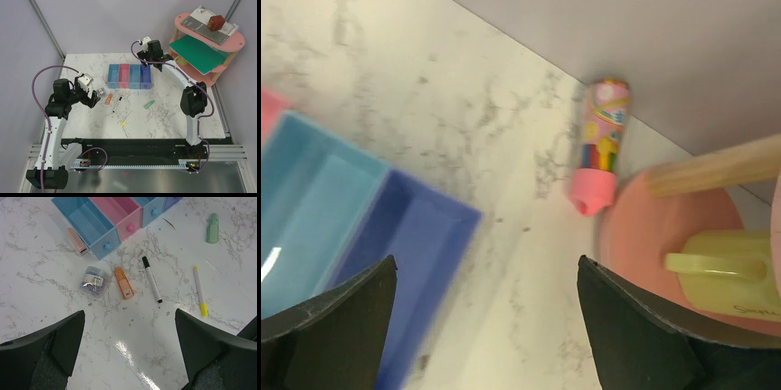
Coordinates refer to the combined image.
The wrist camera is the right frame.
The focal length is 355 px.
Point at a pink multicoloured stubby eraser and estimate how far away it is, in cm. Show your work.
Position in the image: (600, 145)
Endpoints: (586, 216), (614, 78)
Size in pixels = sqrt((614 - 586)^2 + (216 - 78)^2) = 141 px
Physical size: about 13.3 cm
Distance from the camera = focal length * physical size / size in pixels = 355 * 13.3 / 141 = 33.5 cm
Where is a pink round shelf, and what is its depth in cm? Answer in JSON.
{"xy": [655, 226], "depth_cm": 35.3}
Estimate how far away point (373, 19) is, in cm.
31.9
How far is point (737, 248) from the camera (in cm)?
30.8
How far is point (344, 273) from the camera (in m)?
0.284
